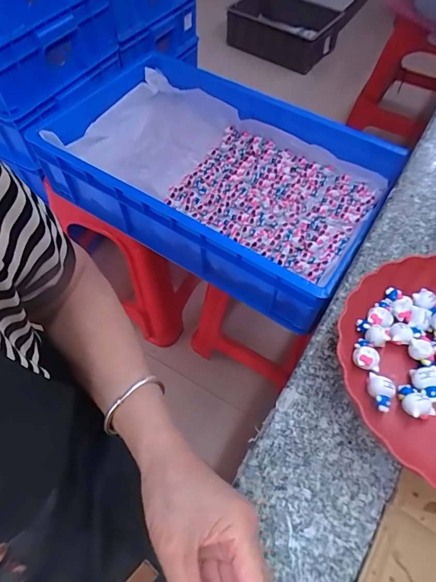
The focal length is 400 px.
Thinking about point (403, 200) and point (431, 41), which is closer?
point (403, 200)

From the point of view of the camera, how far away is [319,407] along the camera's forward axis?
0.387 meters

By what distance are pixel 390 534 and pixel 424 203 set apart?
1.329 feet

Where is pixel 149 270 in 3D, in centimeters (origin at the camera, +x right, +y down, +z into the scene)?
(-17.5, -5.3, 101.3)

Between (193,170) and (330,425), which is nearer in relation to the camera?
(330,425)

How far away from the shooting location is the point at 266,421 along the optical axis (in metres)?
0.381

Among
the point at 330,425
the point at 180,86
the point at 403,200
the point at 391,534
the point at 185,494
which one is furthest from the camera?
the point at 180,86

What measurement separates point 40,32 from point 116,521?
976 mm

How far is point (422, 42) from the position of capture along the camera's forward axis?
4.593 feet

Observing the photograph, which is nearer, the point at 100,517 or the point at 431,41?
the point at 100,517

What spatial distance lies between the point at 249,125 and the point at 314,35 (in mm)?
1821

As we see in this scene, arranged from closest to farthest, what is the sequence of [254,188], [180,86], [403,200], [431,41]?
[403,200] < [254,188] < [180,86] < [431,41]

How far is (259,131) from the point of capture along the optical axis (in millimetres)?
904

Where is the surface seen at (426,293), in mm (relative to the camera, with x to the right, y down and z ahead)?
(227, 3, 431)

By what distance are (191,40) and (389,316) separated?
1.426 meters

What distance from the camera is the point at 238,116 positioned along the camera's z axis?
0.937 m

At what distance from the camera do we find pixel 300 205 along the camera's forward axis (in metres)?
0.815

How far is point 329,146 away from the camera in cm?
84.8

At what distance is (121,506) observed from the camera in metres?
0.401

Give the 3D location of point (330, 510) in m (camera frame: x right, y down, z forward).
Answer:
(0.096, 0.188, 0.339)

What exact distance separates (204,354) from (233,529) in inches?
35.90

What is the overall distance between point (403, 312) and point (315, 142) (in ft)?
1.802

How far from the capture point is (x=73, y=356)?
0.350 m
